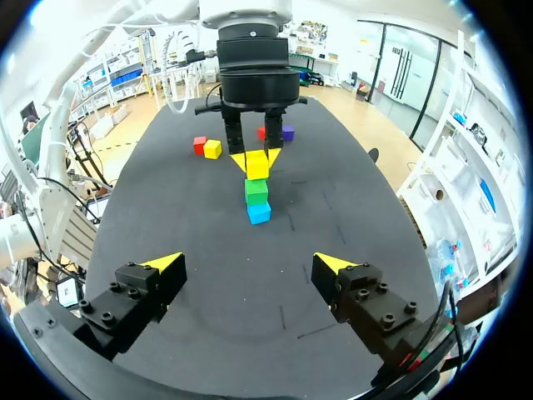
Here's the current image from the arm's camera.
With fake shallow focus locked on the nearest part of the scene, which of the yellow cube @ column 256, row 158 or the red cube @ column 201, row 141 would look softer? The red cube.
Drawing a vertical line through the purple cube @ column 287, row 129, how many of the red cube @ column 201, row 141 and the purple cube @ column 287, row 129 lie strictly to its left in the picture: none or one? One.
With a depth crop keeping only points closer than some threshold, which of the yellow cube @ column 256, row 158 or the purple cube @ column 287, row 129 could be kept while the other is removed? The yellow cube.
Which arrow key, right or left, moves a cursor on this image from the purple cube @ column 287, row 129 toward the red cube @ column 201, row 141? Left.
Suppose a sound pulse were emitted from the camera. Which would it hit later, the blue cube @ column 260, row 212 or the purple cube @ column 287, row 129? The purple cube.
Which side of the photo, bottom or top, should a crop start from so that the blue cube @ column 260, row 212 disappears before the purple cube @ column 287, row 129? Bottom.
